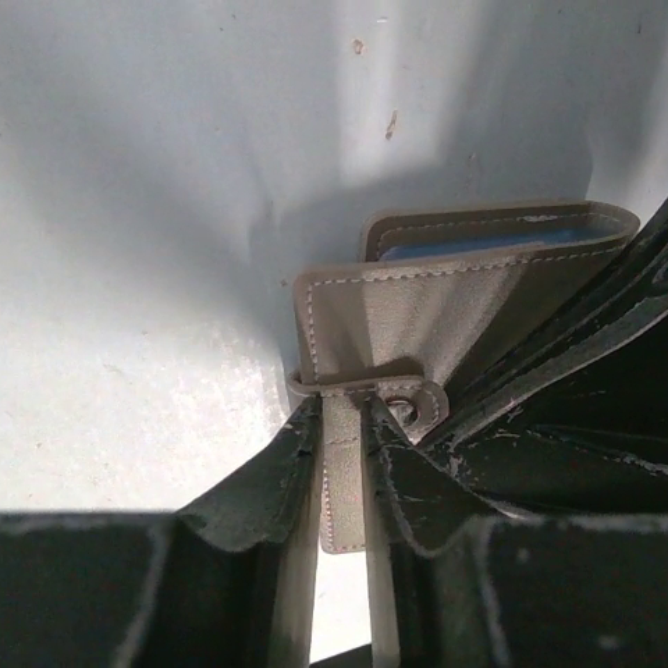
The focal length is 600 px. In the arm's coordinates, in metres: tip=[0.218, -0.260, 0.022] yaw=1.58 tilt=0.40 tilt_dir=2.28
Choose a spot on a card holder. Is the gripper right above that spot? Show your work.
Card holder: at (411, 316)
Going straight down, the gripper lands at: (341, 411)
Offset right in the image ≈ 0.017 m
Offset up in the image ≈ 0.025 m
Image right, in the arm's axes = (cos(yaw), sin(yaw)) = (cos(1.58), sin(1.58)) = (-0.009, 1.000)
Image up, in the arm's axes = (-sin(yaw), cos(yaw)) = (-1.000, -0.009)
Move = offset right × image right + offset up × image up = 0.017 × (-0.009, 1.000) + 0.025 × (-1.000, -0.009) = (-0.025, 0.017) m
New position = tip + move = (0.218, -0.260) + (-0.025, 0.017) = (0.193, -0.243) m
Length of the move = √((-0.025)² + 0.017²) = 0.030 m
Lined up (within 0.02 m)? 0.030 ≥ 0.02, so no
